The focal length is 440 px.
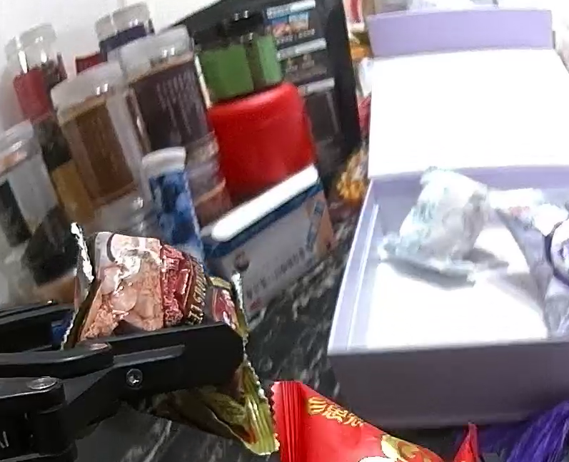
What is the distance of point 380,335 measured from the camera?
281 millimetres

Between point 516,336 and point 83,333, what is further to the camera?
point 516,336

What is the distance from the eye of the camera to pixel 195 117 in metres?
0.355

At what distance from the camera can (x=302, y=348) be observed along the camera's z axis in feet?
0.983

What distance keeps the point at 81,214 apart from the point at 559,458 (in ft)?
1.259

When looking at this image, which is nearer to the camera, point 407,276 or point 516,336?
point 516,336

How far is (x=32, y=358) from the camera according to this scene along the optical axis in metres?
0.099

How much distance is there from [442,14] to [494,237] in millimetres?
296

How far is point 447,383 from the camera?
0.193 m

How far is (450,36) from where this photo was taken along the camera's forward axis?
0.476m

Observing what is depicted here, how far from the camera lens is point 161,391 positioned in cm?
11.8

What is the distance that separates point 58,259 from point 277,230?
0.188m

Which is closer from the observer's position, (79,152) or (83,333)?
(83,333)

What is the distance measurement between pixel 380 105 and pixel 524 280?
0.246m

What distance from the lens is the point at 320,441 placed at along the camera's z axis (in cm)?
9.4

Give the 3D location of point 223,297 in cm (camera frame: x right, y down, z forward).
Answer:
(-2.3, 2.3, 15.8)

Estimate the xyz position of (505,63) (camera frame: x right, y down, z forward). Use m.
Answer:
(0.234, -0.209, 0.439)

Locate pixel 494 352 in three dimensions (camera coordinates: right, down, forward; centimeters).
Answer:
(9.5, 5.3, 17.7)

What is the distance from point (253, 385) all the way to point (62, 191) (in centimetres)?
32.8

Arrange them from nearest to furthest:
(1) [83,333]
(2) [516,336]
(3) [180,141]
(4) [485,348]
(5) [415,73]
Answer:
(1) [83,333] < (4) [485,348] < (2) [516,336] < (3) [180,141] < (5) [415,73]

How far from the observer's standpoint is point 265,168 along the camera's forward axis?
0.410m

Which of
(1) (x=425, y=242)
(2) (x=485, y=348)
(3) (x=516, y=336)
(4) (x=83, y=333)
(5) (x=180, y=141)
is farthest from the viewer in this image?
(5) (x=180, y=141)

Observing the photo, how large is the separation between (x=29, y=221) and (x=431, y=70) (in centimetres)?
42.8
